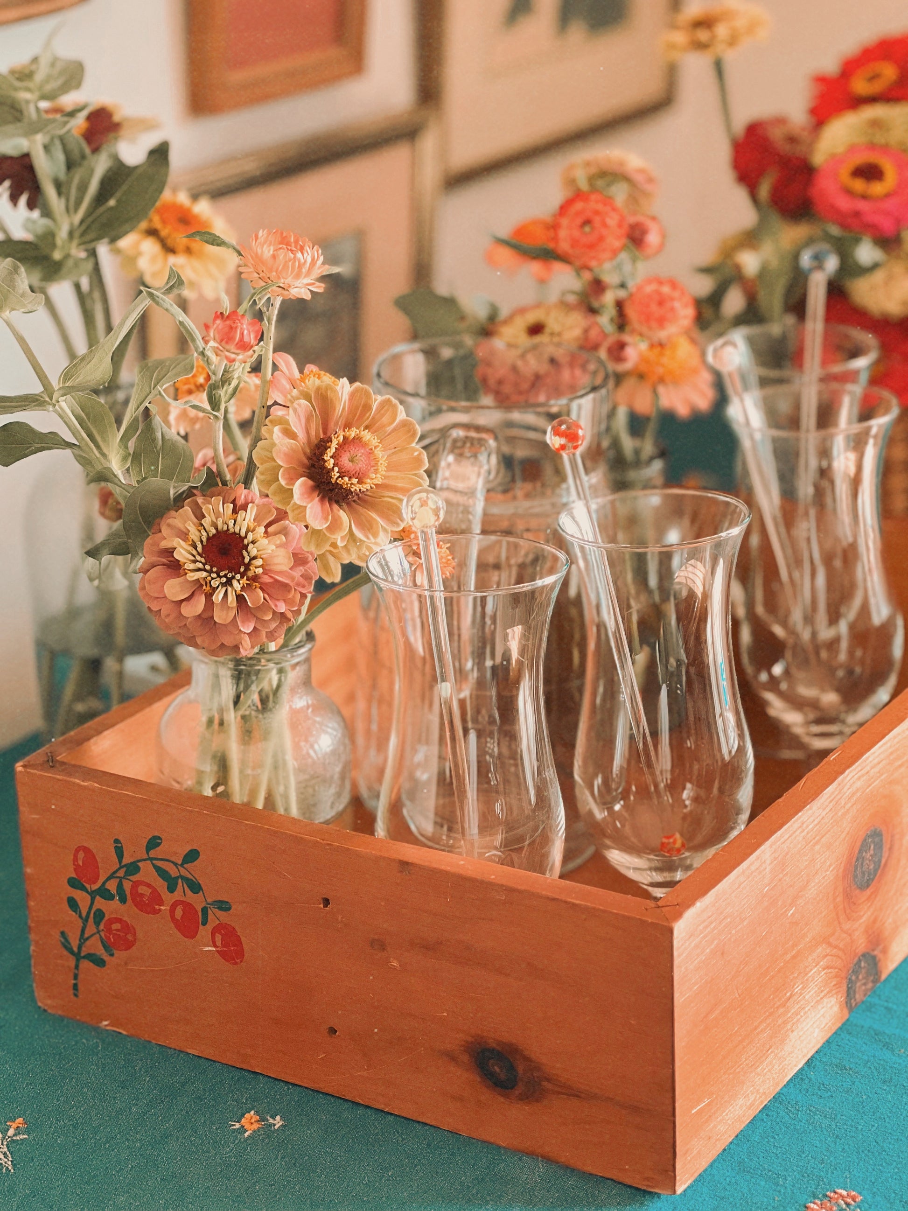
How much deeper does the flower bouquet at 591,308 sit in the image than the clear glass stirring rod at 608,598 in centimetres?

20.2

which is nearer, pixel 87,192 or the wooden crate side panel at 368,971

wooden crate side panel at 368,971

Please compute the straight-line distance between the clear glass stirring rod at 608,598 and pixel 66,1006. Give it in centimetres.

27.2

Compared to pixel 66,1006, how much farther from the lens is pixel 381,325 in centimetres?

43.4

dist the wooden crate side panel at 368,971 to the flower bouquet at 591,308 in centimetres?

38.4

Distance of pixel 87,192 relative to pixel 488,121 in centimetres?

46.6

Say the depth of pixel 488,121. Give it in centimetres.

141.5

